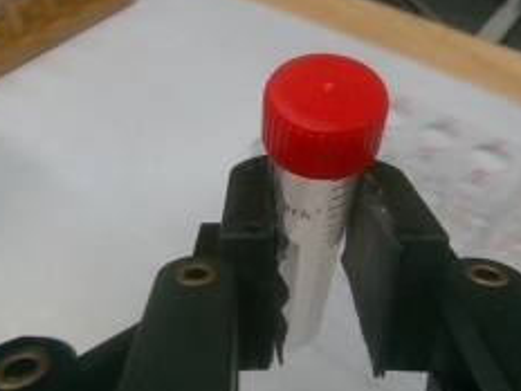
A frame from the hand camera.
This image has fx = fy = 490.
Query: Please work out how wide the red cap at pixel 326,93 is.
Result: To grasp the red cap at pixel 326,93, the gripper must open about 0.018 m.
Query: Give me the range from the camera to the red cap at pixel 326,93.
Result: The distance between the lens and the red cap at pixel 326,93 is 0.072 m.
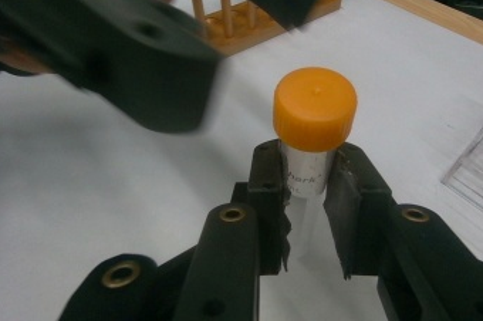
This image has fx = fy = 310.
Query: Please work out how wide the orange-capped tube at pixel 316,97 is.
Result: To grasp the orange-capped tube at pixel 316,97, the gripper must open about 0.016 m.
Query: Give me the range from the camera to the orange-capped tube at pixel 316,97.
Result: The distance between the lens and the orange-capped tube at pixel 316,97 is 0.062 m.
